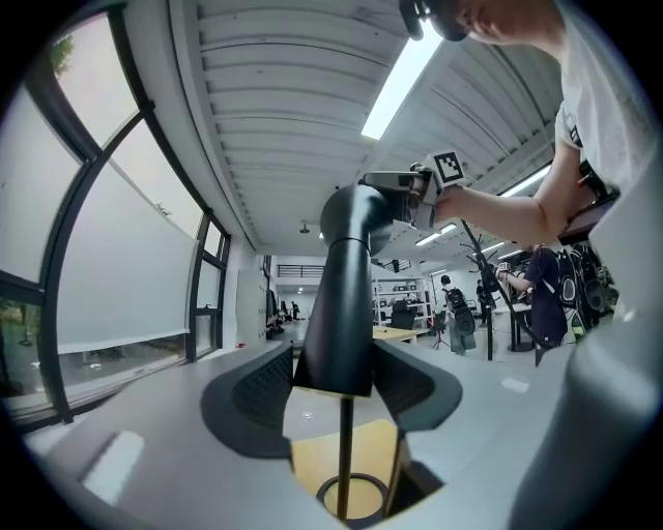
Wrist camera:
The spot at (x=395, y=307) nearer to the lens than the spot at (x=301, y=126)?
No.

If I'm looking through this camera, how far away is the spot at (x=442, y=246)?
~4.53 m.

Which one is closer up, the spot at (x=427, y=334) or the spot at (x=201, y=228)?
The spot at (x=201, y=228).

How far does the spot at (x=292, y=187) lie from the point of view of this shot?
~2.23 m.

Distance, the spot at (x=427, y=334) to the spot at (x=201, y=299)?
~5.80 m.

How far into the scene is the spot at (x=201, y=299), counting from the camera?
~1.92 m.

